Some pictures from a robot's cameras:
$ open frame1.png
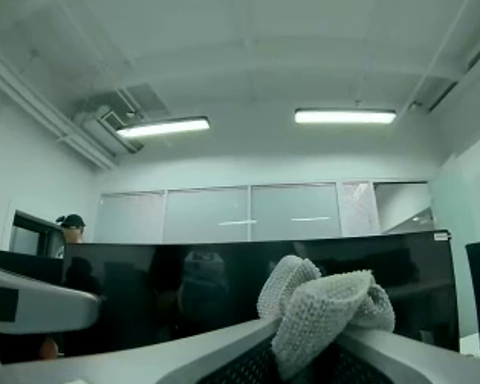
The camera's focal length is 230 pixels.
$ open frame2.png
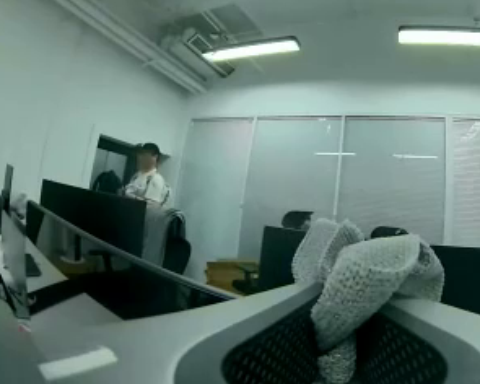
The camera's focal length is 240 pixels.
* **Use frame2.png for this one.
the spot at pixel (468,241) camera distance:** 1.7 m
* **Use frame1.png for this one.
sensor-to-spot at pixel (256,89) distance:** 3.2 m
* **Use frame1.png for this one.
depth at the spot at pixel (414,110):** 3.0 m
